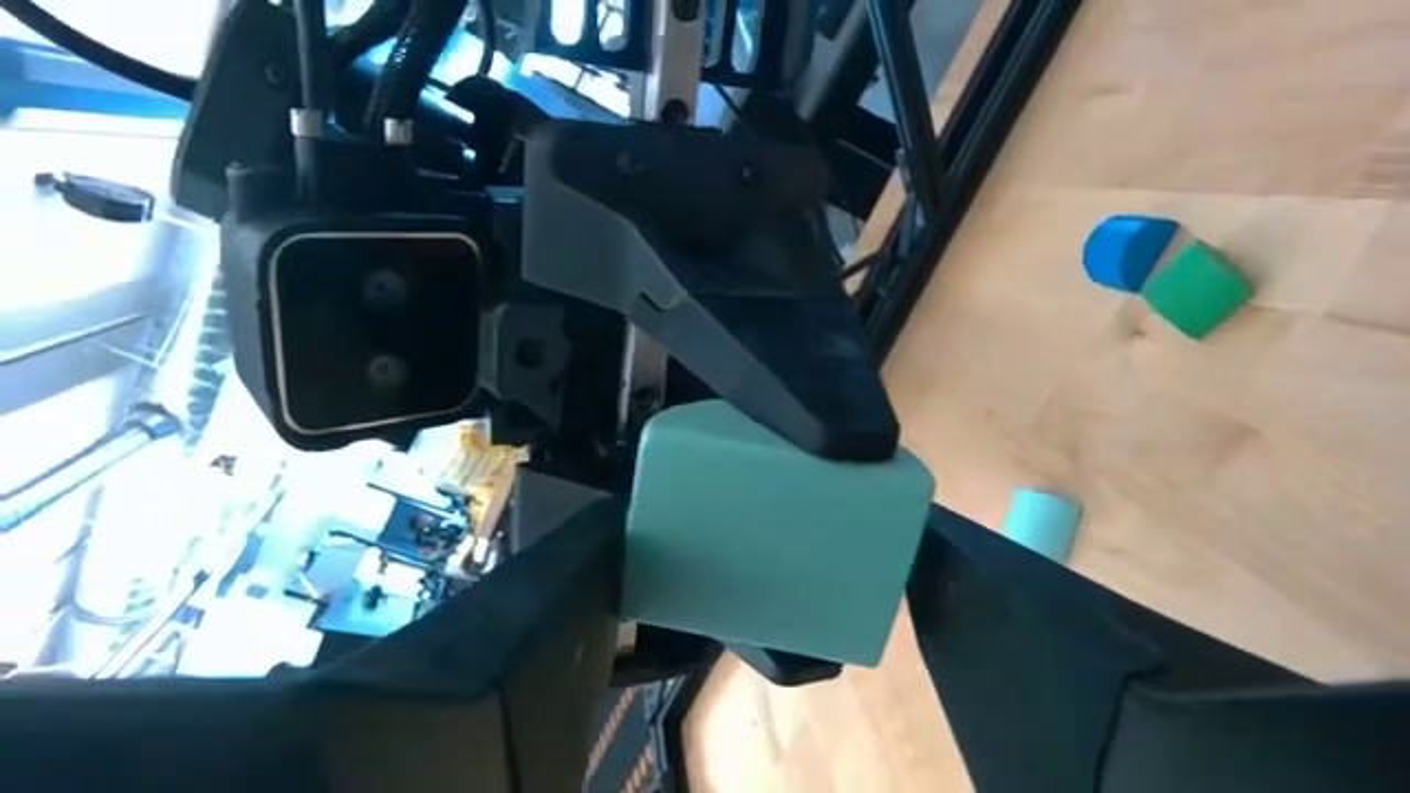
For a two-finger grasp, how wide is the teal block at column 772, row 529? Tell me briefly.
Looks like 3.6 centimetres.
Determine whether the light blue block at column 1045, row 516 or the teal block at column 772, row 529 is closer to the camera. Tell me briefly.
Pretty sure it's the teal block.
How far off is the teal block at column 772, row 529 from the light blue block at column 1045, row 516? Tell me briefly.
Somewhere around 29.0 centimetres.
